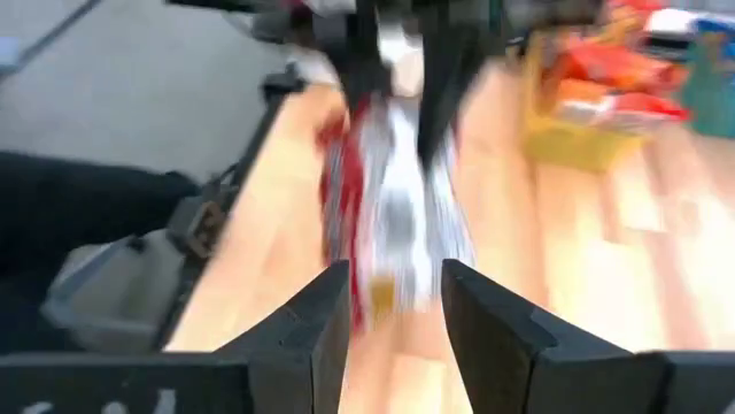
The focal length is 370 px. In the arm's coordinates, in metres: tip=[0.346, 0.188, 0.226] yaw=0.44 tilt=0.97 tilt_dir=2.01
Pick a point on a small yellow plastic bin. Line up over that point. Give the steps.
Small yellow plastic bin: at (563, 143)
Going straight down, the gripper lands at: (378, 398)
Error right in the image ≈ 0.212 m
Error up in the image ≈ 0.255 m
Image right, in the arm's axes = (cos(yaw), sin(yaw)) = (cos(0.44), sin(0.44)) = (0.905, 0.426)
Image up, in the arm's axes = (-sin(yaw), cos(yaw)) = (-0.426, 0.905)
Move = error right * image right + error up * image up = 0.212 * (0.905, 0.426) + 0.255 * (-0.426, 0.905) = (0.083, 0.321) m
Goal = tip + move = (0.346, 0.188) + (0.083, 0.321) = (0.429, 0.509) m
Distance to move = sqrt(0.083^2 + 0.321^2) = 0.332 m
Lined up to begin with (within 0.02 m)? 0.332 >= 0.02, so no
